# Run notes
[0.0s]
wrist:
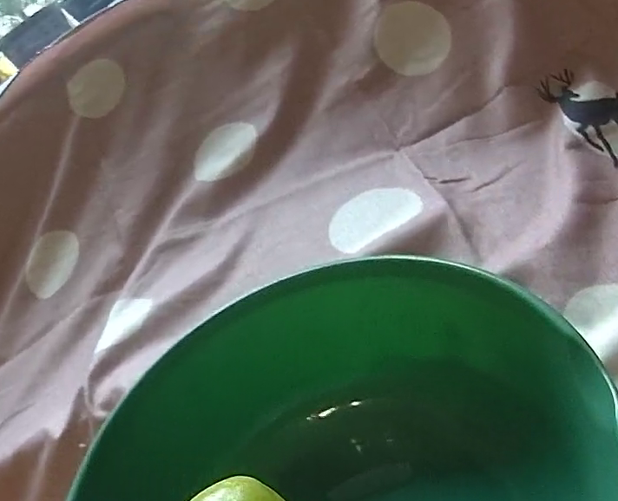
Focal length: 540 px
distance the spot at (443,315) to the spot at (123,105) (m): 0.432
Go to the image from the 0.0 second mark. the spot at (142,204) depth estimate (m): 0.481
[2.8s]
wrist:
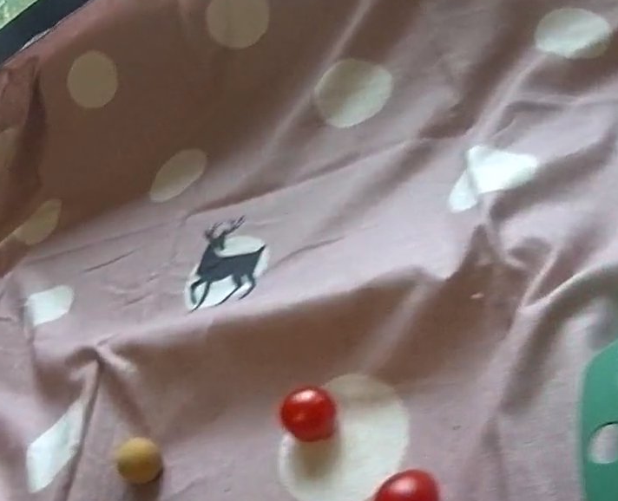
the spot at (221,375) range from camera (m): 0.297
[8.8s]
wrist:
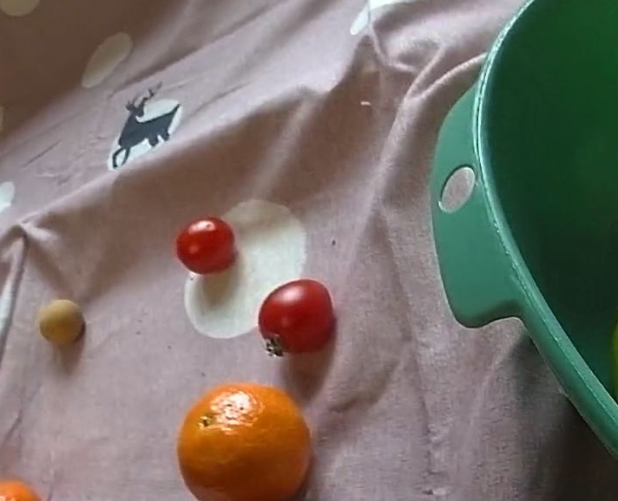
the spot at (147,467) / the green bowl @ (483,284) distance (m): 0.177
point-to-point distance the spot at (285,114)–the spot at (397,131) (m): 0.072
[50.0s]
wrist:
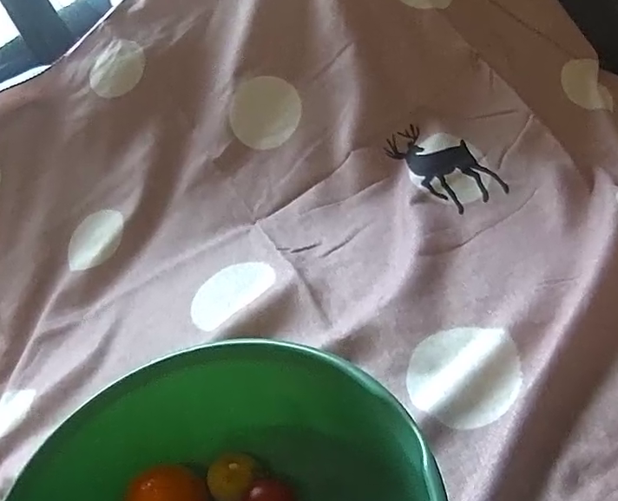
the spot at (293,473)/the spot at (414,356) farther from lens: spot at (414,356)
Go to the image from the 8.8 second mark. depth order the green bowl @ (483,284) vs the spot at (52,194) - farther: spot at (52,194)
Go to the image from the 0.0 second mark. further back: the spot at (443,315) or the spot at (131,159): spot at (131,159)
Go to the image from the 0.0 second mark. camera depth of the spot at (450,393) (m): 0.229
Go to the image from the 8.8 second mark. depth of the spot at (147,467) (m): 0.216
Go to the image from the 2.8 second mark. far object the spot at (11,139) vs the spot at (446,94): spot at (11,139)
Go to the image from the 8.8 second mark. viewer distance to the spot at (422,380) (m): 0.167
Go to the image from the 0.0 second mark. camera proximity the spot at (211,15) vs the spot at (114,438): spot at (114,438)
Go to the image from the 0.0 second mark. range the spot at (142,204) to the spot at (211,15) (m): 0.218
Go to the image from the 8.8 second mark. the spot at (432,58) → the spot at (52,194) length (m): 0.318
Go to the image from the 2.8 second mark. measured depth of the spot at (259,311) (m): 0.299
